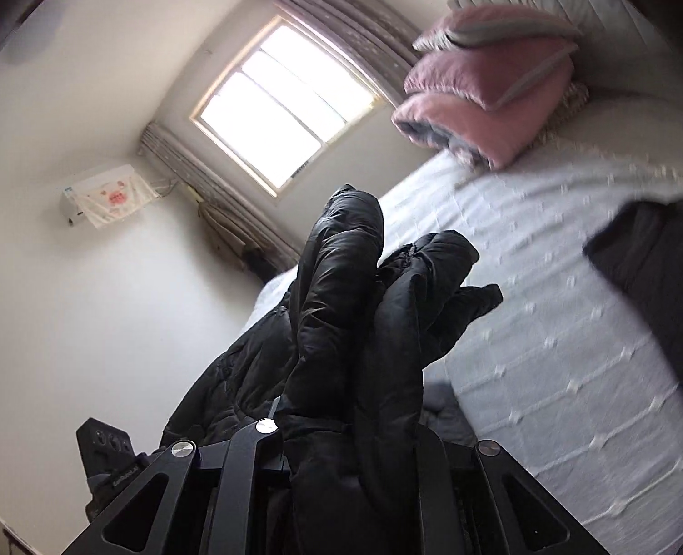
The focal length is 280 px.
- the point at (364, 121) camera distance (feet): 7.2
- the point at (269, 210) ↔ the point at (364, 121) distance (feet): 4.1
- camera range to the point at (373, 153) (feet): 7.6
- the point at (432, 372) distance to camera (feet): 1.2
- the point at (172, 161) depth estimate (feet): 7.5
